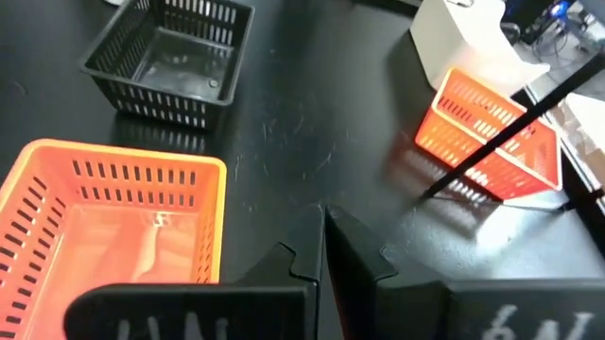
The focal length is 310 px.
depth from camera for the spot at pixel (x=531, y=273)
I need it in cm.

The camera is 30.8 cm from the spot at pixel (x=531, y=273).

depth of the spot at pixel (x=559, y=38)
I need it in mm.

Around 3067 mm.

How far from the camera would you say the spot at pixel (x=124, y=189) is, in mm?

The depth is 212 mm.

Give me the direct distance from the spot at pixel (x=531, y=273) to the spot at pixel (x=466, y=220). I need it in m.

I get 0.080 m.

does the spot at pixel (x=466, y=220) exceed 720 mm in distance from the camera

nope

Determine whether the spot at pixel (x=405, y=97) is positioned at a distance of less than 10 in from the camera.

nope

